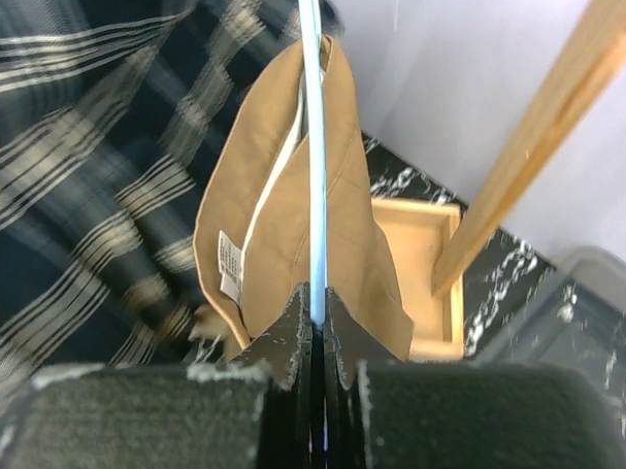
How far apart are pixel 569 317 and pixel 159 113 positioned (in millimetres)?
607

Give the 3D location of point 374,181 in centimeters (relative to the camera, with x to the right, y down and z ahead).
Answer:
(11.0, -9.3, 71.9)

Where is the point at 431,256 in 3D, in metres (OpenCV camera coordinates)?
(0.188, 0.034, 0.636)

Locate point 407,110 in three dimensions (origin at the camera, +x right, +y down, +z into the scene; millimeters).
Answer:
(154, -201, 654)

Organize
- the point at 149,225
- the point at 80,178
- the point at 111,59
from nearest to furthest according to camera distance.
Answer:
the point at 111,59, the point at 80,178, the point at 149,225

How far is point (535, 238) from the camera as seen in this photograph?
2.076ft

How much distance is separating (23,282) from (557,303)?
0.65m

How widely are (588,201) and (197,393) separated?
0.61 meters

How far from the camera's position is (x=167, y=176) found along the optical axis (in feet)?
1.14

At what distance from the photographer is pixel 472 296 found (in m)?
0.61

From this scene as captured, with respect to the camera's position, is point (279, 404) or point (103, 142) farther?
point (103, 142)

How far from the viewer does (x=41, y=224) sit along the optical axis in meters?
0.28

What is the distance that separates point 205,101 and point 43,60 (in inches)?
6.04

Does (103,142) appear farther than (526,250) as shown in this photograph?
No

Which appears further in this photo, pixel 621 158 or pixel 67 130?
pixel 621 158

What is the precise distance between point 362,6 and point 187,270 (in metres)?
0.45

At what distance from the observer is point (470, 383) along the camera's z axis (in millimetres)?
33

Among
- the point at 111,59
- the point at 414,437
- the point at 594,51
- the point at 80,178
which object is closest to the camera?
the point at 414,437

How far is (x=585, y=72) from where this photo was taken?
0.773 feet

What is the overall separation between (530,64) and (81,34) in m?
0.45

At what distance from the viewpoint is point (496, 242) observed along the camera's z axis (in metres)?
0.65

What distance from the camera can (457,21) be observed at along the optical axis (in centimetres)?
48.6

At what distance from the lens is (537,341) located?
0.57 meters
